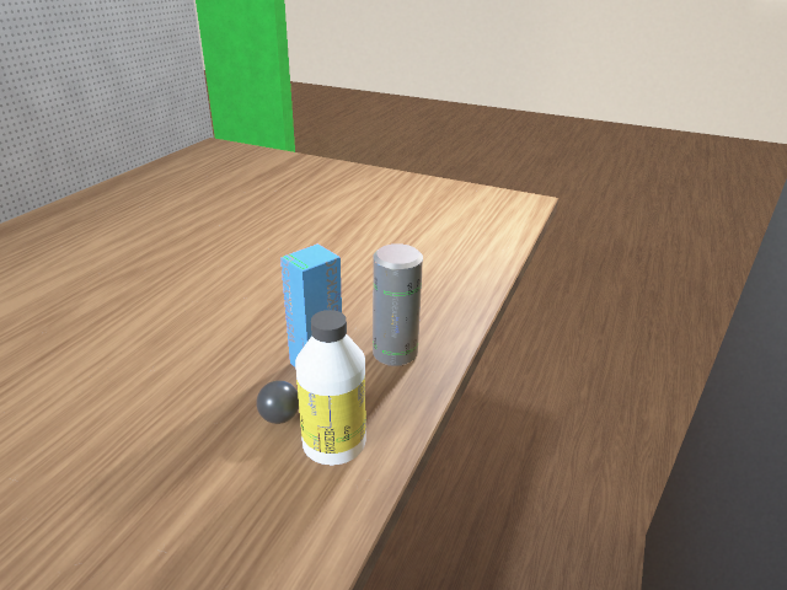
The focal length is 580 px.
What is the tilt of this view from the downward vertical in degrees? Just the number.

58

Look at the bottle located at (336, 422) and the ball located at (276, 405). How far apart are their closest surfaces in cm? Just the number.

1.3

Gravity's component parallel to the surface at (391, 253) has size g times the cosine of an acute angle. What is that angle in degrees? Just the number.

90

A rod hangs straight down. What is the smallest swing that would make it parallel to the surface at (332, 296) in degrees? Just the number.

0

